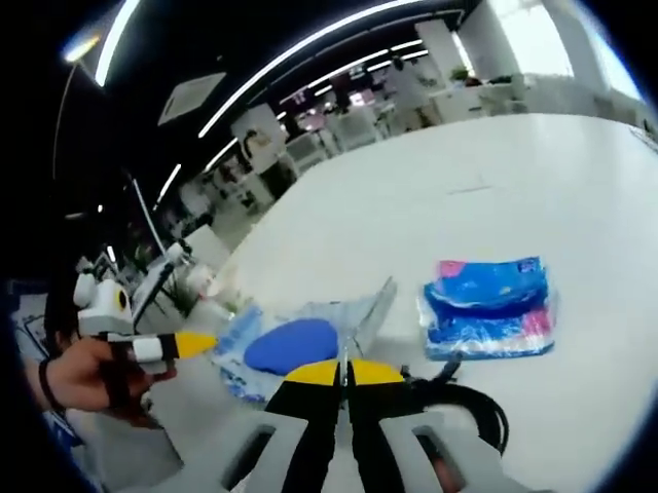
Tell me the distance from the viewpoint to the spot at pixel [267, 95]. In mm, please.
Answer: The depth is 3174 mm.
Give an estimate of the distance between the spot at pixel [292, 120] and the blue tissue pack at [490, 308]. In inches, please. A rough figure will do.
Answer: 140 in or so.
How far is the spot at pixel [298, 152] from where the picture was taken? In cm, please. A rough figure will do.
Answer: Its depth is about 257 cm.
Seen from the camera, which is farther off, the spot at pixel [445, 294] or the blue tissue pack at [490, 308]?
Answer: The spot at pixel [445, 294] is further.
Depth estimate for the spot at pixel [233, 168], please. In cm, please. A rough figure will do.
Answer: Maybe 390 cm.
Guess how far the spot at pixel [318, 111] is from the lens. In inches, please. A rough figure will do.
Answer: 108 in, roughly.
